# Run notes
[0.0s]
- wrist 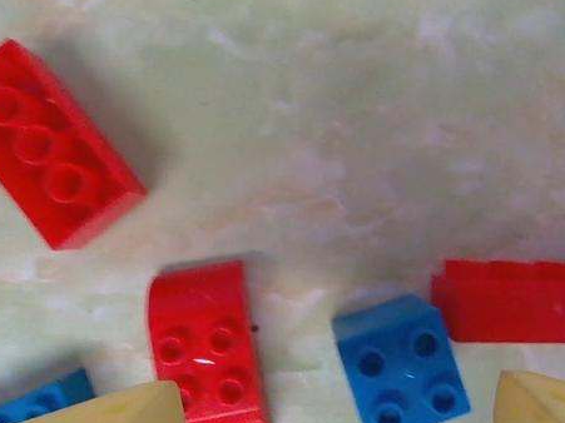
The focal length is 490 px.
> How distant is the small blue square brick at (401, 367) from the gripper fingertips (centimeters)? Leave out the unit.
5.2
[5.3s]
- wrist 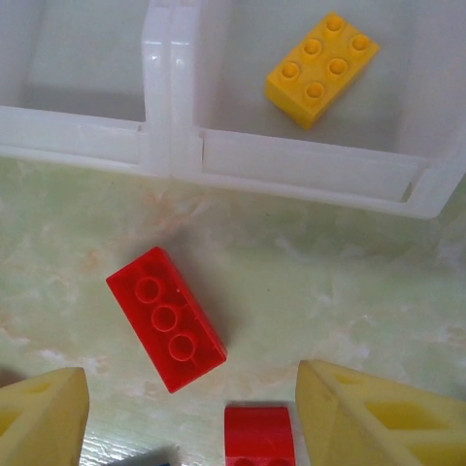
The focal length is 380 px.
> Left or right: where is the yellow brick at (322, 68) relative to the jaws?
right
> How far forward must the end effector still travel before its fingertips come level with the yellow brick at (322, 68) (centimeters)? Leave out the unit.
13.3
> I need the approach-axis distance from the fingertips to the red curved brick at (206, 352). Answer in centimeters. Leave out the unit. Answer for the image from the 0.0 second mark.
5.3
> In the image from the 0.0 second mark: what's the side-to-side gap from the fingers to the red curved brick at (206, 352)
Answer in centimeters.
left by 4.1
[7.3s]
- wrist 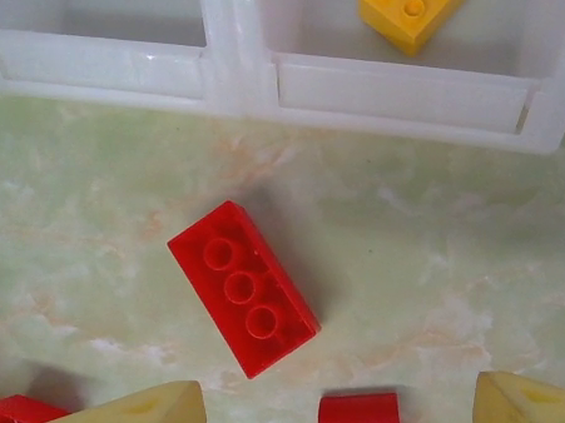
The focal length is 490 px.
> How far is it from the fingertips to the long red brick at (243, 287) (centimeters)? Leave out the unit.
10.9
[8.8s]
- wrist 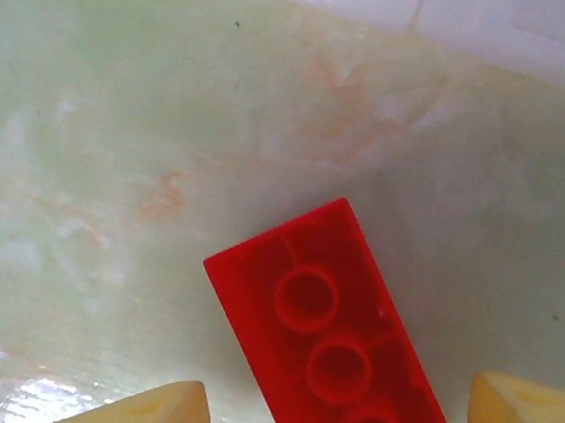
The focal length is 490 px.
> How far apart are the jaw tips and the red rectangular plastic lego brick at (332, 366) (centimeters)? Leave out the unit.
0.8
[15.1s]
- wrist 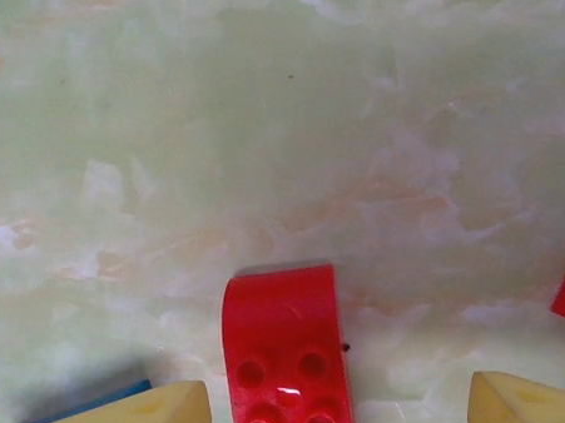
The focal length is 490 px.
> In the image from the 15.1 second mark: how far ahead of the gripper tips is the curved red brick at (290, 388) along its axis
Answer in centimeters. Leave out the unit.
2.8
